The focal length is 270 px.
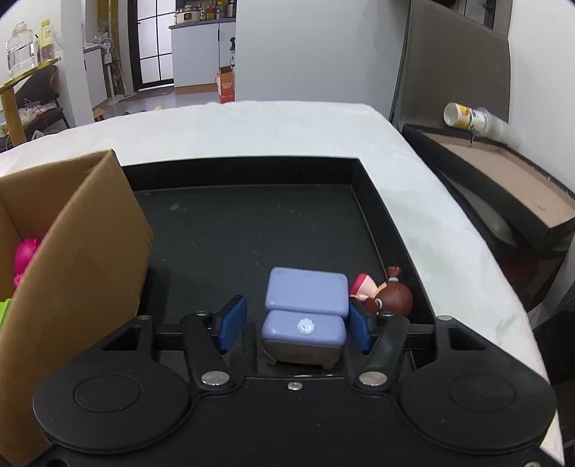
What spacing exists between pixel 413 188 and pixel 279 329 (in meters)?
0.26

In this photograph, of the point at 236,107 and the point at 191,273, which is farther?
the point at 236,107

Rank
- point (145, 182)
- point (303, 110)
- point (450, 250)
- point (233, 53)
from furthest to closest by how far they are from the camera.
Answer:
point (233, 53)
point (303, 110)
point (145, 182)
point (450, 250)

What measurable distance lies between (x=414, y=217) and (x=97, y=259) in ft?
0.88

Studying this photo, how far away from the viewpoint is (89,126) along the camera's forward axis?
487mm

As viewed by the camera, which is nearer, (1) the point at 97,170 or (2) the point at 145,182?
(1) the point at 97,170

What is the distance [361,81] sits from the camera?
133.4cm

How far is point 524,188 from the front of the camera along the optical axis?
1.363 ft

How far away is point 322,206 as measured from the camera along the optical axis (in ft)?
0.86

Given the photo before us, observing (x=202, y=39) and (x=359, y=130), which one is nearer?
(x=359, y=130)

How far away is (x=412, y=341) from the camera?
8.5 centimetres

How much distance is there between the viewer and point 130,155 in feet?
1.15

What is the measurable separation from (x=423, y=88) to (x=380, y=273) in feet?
1.96

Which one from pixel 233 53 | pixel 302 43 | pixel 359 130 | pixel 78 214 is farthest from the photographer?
pixel 233 53

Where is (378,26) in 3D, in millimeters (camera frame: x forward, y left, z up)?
(1091, -457, 1155)

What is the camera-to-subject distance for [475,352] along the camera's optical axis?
0.06m

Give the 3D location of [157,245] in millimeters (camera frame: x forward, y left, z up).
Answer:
(213, 121, -8)

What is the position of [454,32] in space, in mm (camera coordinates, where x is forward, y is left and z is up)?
(474, -431, 556)

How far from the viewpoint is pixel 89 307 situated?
0.316 ft

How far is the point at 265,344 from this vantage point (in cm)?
11.3

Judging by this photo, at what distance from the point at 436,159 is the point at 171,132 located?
0.47 metres

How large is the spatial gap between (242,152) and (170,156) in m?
0.11
